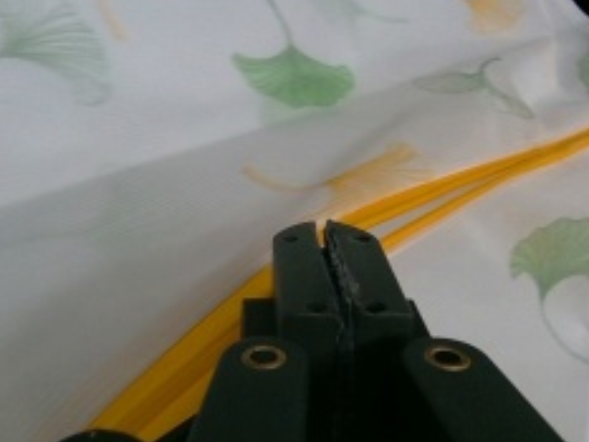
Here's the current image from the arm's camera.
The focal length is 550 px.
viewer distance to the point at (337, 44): 24.9 cm.
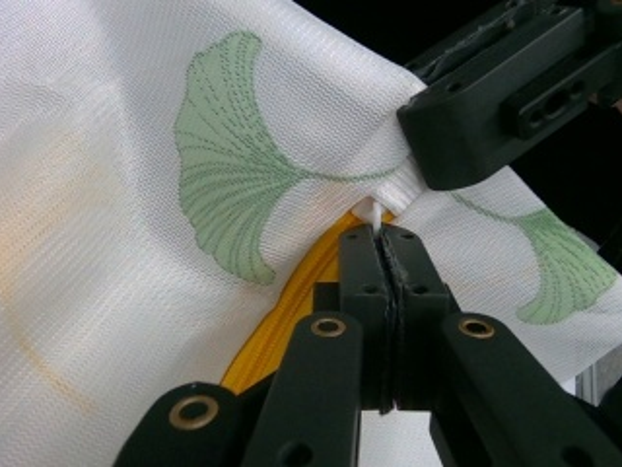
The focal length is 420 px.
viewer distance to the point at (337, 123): 13.3 cm.
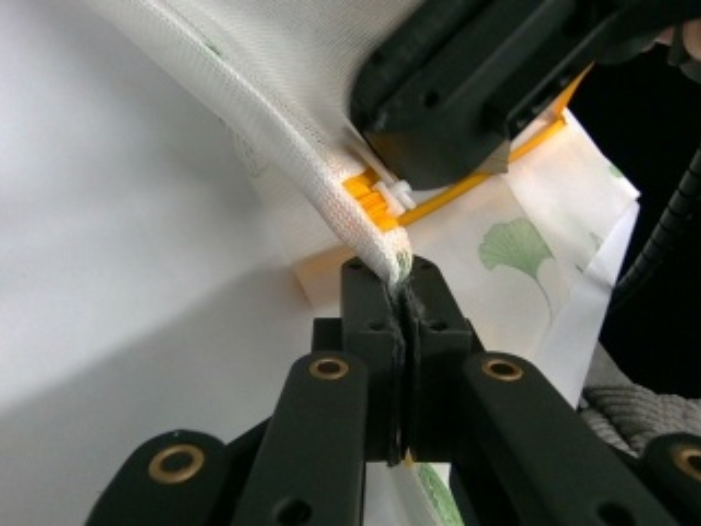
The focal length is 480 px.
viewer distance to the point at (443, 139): 9.5 cm.
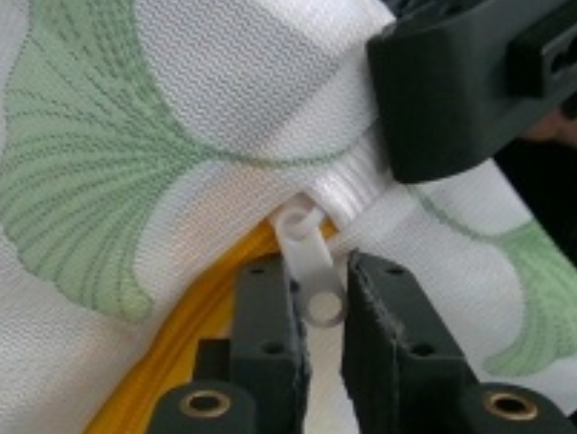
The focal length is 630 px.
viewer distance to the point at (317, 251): 11.3 cm.
